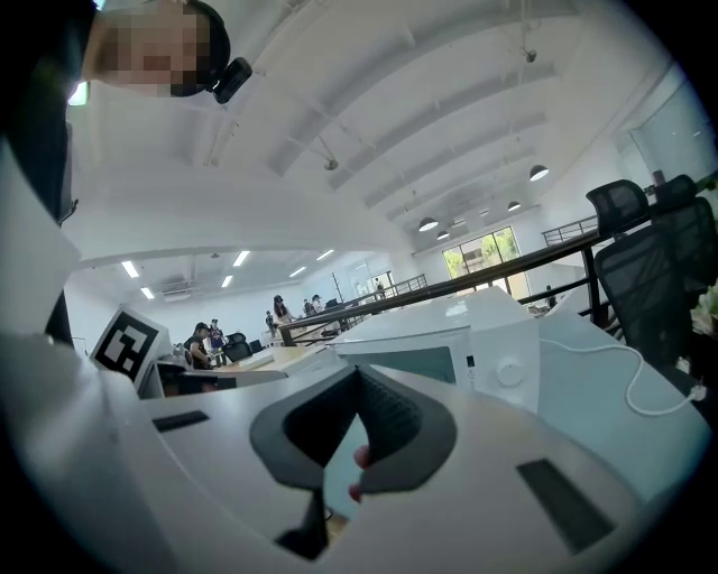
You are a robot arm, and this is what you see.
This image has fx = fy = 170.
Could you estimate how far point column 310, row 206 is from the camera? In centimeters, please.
Approximately 330.1 cm.
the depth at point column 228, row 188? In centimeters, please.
I'd say 200.7 cm.
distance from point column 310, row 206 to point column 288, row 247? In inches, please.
About 44.3 in apart.
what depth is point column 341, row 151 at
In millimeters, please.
About 2887 mm from the camera.
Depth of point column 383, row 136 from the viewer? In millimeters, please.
It's 2785 mm away.
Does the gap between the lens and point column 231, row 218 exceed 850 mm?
yes
